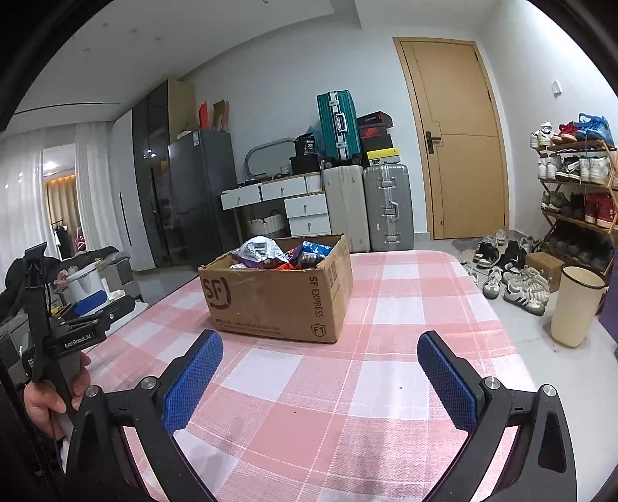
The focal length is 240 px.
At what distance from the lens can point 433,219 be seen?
8.326ft

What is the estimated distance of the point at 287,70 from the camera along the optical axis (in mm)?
2142

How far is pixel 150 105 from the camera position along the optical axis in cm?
224.8

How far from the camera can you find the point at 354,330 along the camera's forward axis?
1.169 feet

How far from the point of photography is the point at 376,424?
193 mm

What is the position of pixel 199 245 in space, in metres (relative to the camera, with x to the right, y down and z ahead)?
(-1.505, -0.275, 2.677)

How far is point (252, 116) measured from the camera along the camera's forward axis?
2.490 metres

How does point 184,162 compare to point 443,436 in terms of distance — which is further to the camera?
point 184,162

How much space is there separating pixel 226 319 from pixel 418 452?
13.58 inches

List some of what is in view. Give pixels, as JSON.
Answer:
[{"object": "cream cylindrical bin", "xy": [575, 304]}]

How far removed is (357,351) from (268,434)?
0.162 m

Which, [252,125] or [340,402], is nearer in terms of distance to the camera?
[340,402]

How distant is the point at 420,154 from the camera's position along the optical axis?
7.423 ft

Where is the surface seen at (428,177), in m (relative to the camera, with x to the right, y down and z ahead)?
(1.233, -1.030, 2.362)

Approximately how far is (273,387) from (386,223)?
2008 millimetres

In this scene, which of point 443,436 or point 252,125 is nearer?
point 443,436

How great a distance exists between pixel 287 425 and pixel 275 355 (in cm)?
12.6

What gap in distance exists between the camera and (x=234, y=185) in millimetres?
2730
